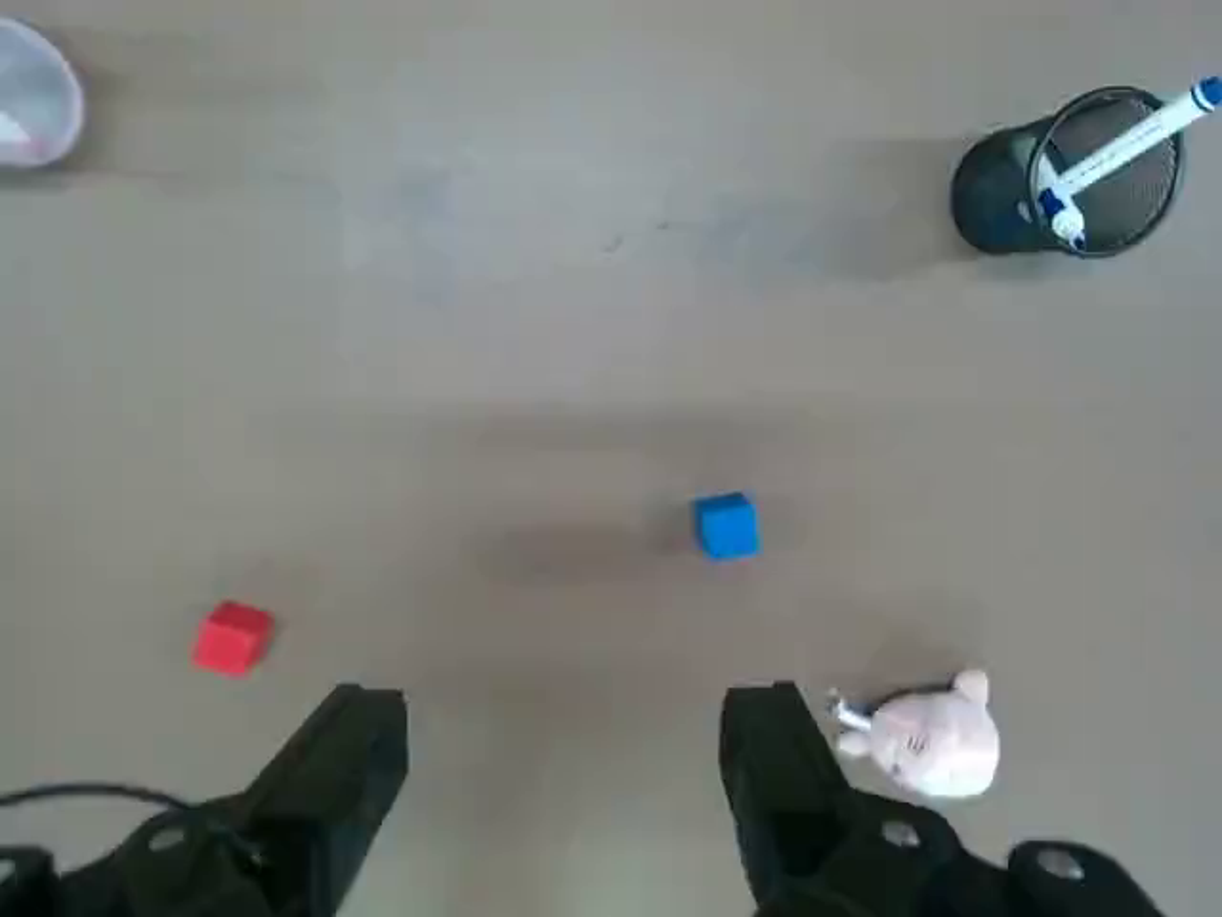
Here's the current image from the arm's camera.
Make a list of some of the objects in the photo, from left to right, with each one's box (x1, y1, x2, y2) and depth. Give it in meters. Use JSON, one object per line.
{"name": "red cube", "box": [193, 602, 273, 676], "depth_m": 0.496}
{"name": "blue cube", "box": [693, 493, 758, 562], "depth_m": 0.506}
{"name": "pink plush toy", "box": [829, 671, 1001, 799], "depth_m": 0.534}
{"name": "black mesh pen holder", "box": [951, 86, 1184, 258], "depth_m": 0.454}
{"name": "white marker", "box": [1012, 136, 1086, 250], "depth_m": 0.409}
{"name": "white marker", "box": [1039, 76, 1222, 246], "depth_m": 0.383}

